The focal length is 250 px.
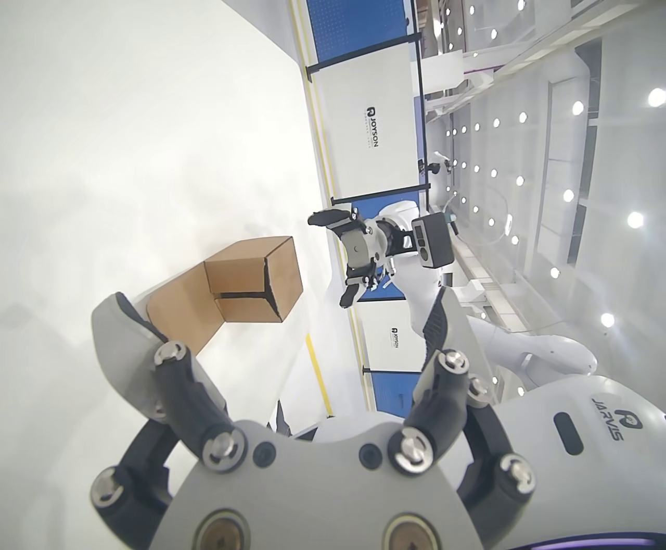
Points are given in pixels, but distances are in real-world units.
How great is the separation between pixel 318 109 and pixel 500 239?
522.7 cm

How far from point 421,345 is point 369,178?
243.4 centimetres

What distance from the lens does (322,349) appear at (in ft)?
7.982

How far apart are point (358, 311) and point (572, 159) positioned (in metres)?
4.225

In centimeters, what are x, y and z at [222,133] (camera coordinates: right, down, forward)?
(-12.2, -18.6, 31.1)

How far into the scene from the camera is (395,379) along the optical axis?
3879 millimetres

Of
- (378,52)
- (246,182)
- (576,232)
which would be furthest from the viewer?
(576,232)

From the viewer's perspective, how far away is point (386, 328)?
144.19 inches

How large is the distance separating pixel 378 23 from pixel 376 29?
53 millimetres

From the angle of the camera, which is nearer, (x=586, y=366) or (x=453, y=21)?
(x=586, y=366)

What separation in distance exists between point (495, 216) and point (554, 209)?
148.5cm

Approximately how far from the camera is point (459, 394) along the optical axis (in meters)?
0.074

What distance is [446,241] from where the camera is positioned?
0.306 m

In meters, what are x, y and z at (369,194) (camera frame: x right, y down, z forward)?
(0.598, -1.006, 2.916)

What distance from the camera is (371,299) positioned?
3.538 meters

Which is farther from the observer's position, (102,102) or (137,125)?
(137,125)

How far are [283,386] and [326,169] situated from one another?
9.584 ft

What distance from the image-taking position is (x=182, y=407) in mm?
63

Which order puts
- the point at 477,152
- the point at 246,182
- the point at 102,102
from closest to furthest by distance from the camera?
the point at 102,102 → the point at 246,182 → the point at 477,152

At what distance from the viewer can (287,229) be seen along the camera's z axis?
0.498 meters

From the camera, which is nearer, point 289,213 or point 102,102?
point 102,102

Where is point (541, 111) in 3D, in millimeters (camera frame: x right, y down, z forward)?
(3851, -2895, 3950)

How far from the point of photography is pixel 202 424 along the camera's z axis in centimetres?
6.2
